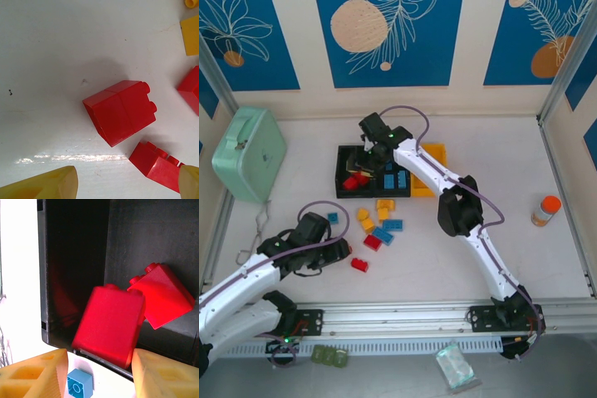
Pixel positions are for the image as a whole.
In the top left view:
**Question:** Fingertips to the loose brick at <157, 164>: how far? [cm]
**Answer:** roughly 5.0 cm

